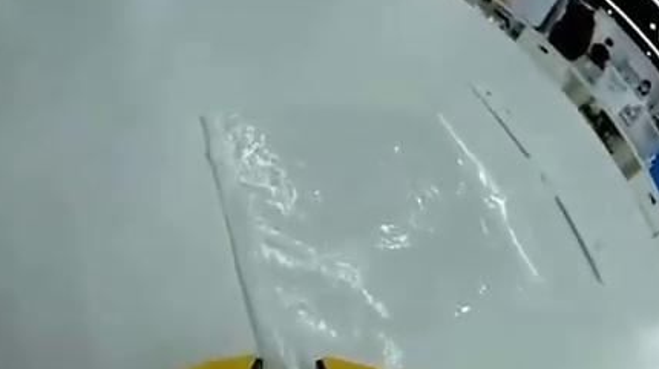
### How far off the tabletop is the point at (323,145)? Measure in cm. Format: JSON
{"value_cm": 0.0}

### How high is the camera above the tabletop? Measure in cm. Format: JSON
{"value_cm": 13.8}

